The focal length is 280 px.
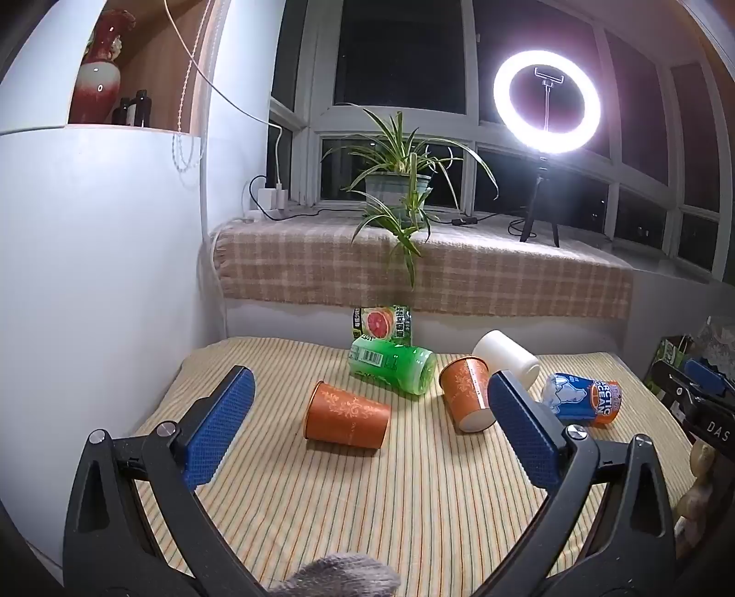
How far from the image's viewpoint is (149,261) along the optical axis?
1.142 feet

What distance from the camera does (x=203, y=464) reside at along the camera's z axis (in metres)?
0.062

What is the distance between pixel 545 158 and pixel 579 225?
0.983 meters

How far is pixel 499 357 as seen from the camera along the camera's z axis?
1.240ft

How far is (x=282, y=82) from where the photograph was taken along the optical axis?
35.11 inches

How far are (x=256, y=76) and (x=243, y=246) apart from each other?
0.482 m

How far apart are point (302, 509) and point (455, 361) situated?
26.3 cm

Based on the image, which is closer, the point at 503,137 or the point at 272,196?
the point at 272,196

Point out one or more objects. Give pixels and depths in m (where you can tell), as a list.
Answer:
- white cup [505,356]: 0.373 m
- green cup [393,367]: 0.376 m
- orange paper cup [345,414]: 0.273 m
- white wall [92,275]
- checked-cloth ledge [459,271]: 0.482 m
- tripod [546,101]: 0.438 m

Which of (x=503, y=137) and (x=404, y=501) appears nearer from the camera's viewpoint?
(x=404, y=501)

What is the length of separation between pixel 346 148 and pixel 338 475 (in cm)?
121.9

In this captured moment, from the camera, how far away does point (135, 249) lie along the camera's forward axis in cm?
31.1

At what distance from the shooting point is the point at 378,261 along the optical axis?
1.596ft

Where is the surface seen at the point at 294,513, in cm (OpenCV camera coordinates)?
(-7.0, 21.3, 20.1)

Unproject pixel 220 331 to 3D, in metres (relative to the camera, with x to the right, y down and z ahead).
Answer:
(-0.321, 0.088, 0.554)

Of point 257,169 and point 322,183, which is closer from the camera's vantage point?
point 257,169

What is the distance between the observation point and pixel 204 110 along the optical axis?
403mm

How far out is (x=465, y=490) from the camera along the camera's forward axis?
23.1cm
